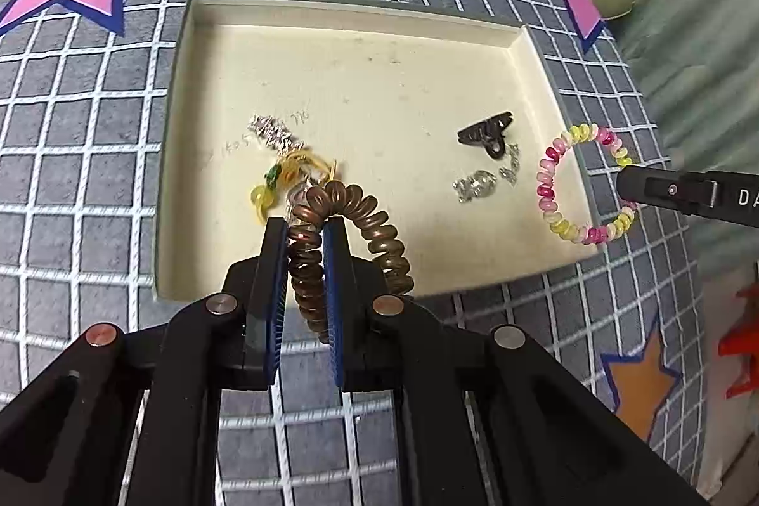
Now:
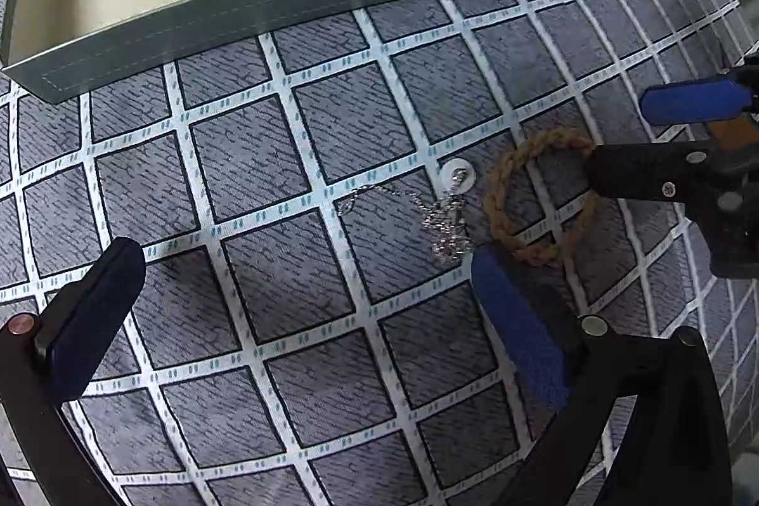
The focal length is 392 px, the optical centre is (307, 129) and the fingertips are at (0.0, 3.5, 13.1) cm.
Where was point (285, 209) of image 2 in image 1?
[325, 414]
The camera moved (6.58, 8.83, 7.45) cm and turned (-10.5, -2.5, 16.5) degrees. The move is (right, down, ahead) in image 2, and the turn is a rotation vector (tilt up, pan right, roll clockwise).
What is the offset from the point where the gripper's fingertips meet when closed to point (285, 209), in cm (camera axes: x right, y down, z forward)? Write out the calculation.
Same point in image 1: (325, 414)
Lens distortion: too large to triangulate
Depth by eye ~ 12.7 cm
Right of the camera = (x - centre x) * depth / focal length = (285 - 307) * 12.7 / 392 = -0.7 cm
Down from the camera = (y - centre y) * depth / focal length = (209 - 129) * 12.7 / 392 = 2.6 cm
Offset = (right, down, depth) - fingertips = (-0.7, 2.6, 12.7) - (0.0, 3.5, 13.1) = (-0.7, -0.9, -0.4) cm
Between the fingers? yes
